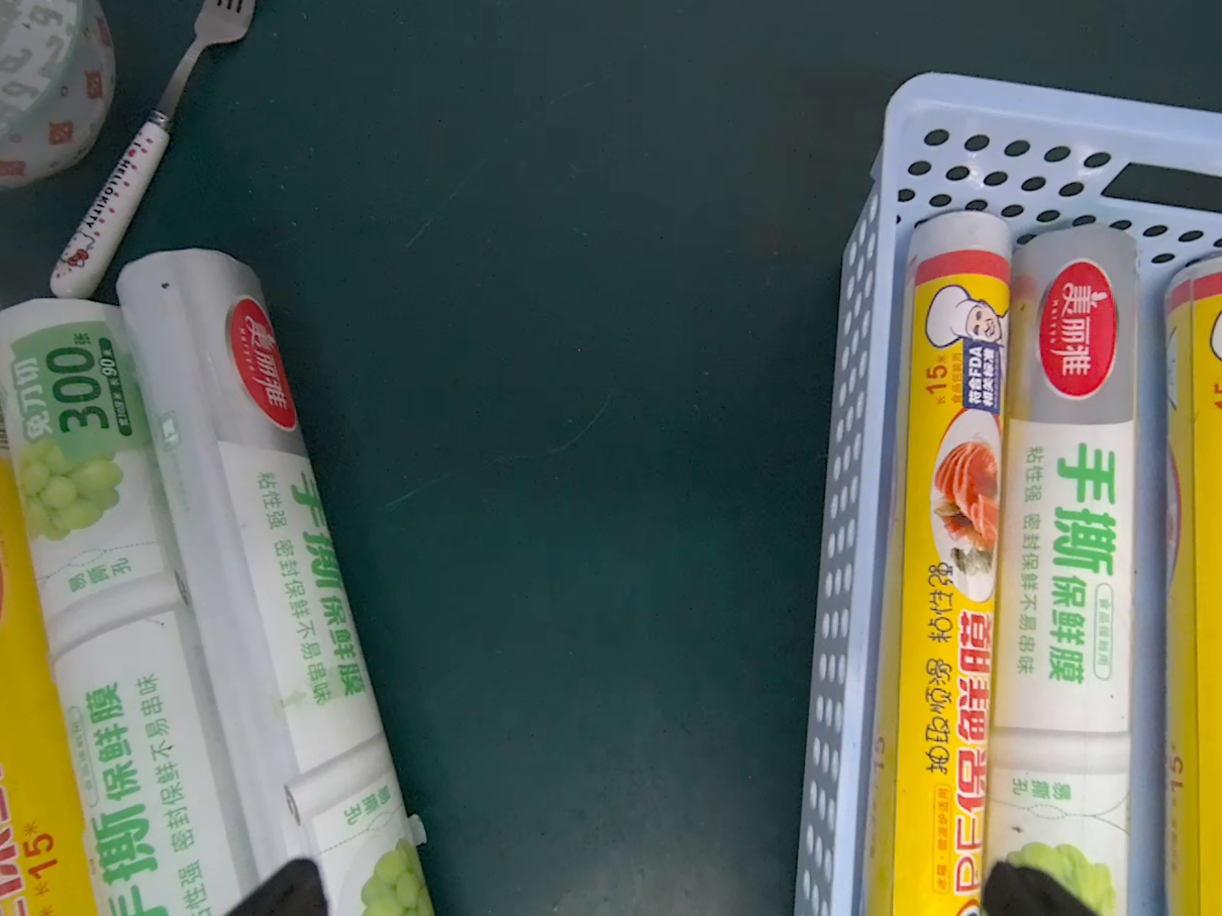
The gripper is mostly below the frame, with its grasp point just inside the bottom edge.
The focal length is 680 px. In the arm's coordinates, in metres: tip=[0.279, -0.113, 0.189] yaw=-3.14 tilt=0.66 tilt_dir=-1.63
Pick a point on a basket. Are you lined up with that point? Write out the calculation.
Basket: at (1211, 184)
Spot straight below the gripper: (650, 754)
Offset right in the image ≈ 0.209 m
Offset up in the image ≈ 0.198 m
Image right, in the arm's axes = (cos(yaw), sin(yaw)) = (cos(-3.14), sin(-3.14)) = (-1.000, -0.002)
Image up, in the arm's axes = (-sin(yaw), cos(yaw)) = (0.002, -1.000)
Move = offset right * image right + offset up * image up = 0.209 * (-1.000, -0.002) + 0.198 * (0.002, -1.000) = (-0.209, -0.198) m
Goal = tip + move = (0.279, -0.113) + (-0.209, -0.198) = (0.070, -0.311) m
Length of the move = sqrt((-0.209)^2 + (-0.198)^2) = 0.288 m
Lined up (within 0.02 m)? 0.288 >= 0.02, so no
